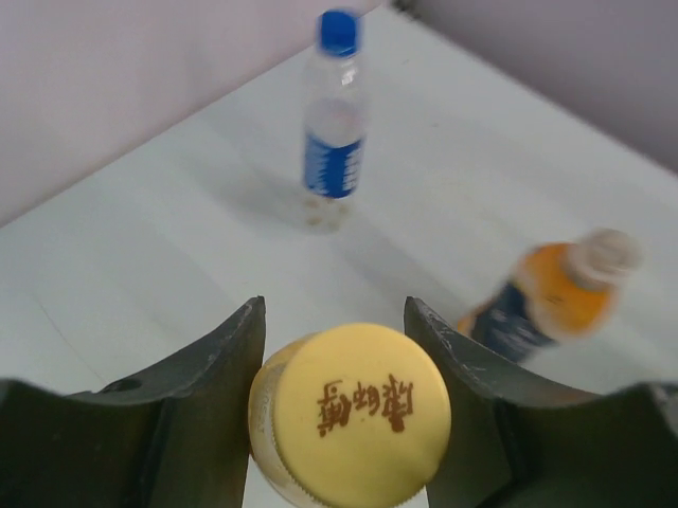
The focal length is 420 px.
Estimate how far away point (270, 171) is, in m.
0.51
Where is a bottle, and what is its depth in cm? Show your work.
Pixel: (558, 295)
Edge pixels: (521, 260), (593, 332)
Apparent span = √((593 − 521)² + (332 − 260)²) = 102 px
Real span ≈ 6.4 cm
Distance = focal length × real span / apparent span = 420 × 6.4 / 102 = 26.4 cm
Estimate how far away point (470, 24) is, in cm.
69.6
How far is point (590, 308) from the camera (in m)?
0.26
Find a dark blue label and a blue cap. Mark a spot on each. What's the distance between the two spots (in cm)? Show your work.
Dark blue label: at (331, 168), depth ≈ 38.5 cm
Blue cap: at (337, 25), depth ≈ 29.1 cm
Offset across the image ≈ 8.2 cm
Depth offset = 38.5 − 29.1 = 9.4 cm
Straight-line distance = √(offset across the image² + depth offset²) = √(8.2² + 9.4²) = 12.5 cm
